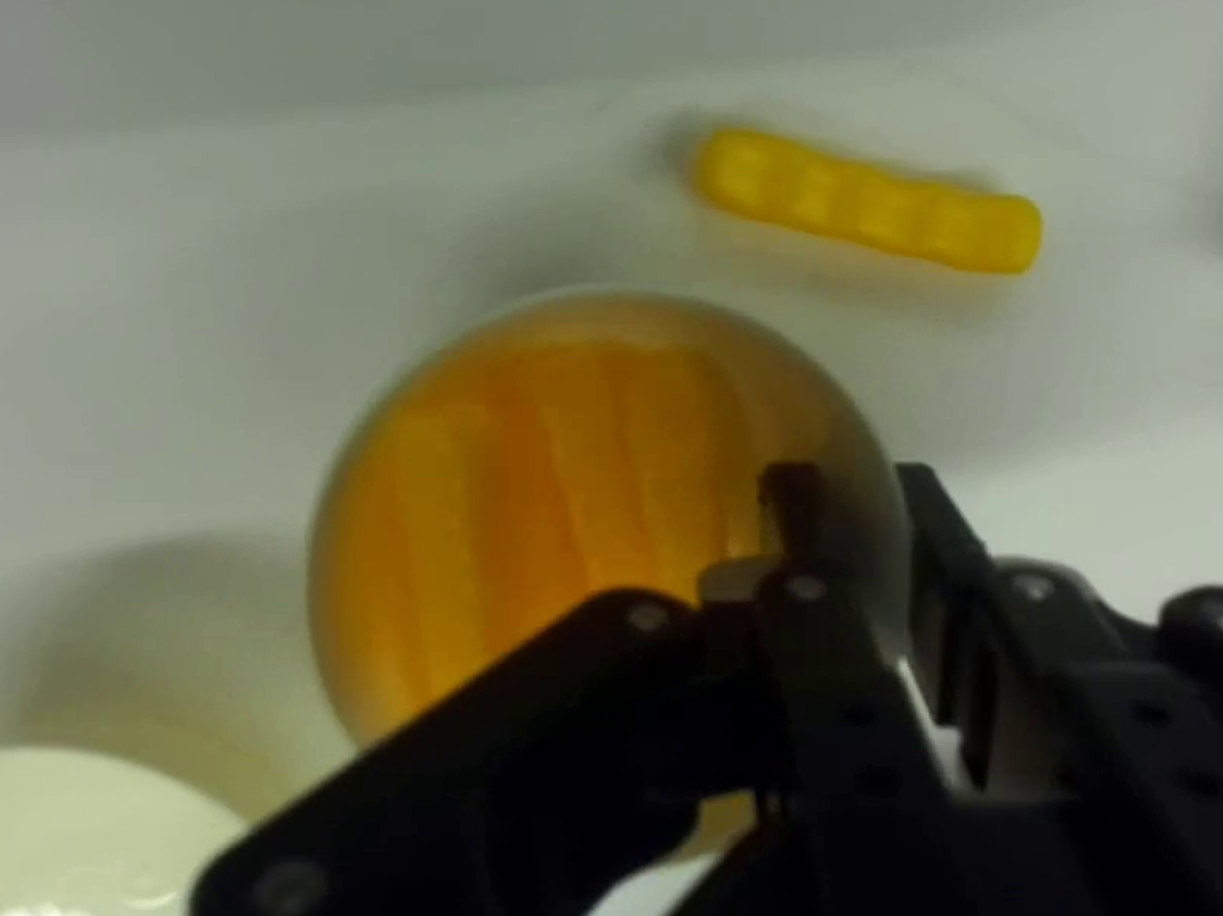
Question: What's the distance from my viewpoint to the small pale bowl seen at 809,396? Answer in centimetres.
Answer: approximately 16.8 cm

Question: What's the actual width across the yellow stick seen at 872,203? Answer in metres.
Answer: approximately 0.012 m

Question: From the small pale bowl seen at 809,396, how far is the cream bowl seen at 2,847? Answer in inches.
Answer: approximately 5.4 in

